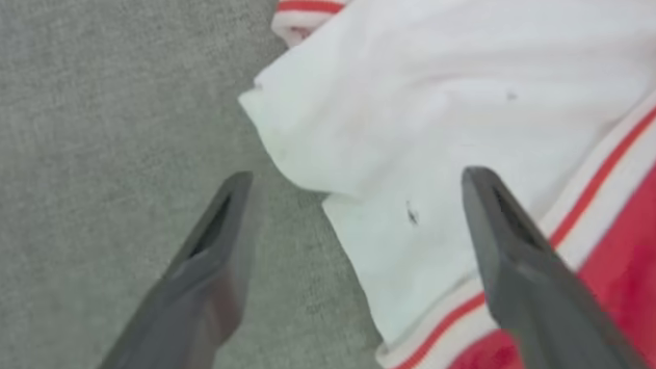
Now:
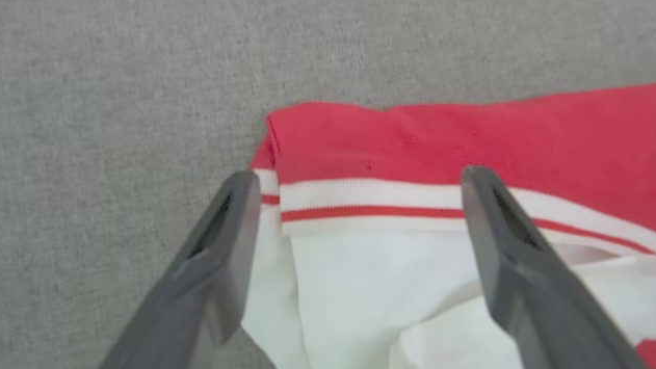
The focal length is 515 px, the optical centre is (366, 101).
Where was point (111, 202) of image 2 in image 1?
[268, 324]
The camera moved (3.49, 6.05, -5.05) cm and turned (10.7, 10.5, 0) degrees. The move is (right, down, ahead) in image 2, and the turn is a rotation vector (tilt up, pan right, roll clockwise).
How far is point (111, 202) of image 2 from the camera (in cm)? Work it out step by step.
Same point in image 1: (268, 324)
Lens distortion: small
With the camera's turn undone = (268, 324) rotated by (-10.7, -10.5, 0) degrees = (148, 468)
Parallax in y = 468 - 202 = 266 px
Pixels from centre = 468 - 101 = 367 px
Depth = (focal length × move down - pixels from centre × move ahead) / parallax = (515 × 6.05 - 367 × (-5.05)) / 266 = (3115.75 - (-1853.35)) / 266 = 4969.1 / 266 = 18.7 cm
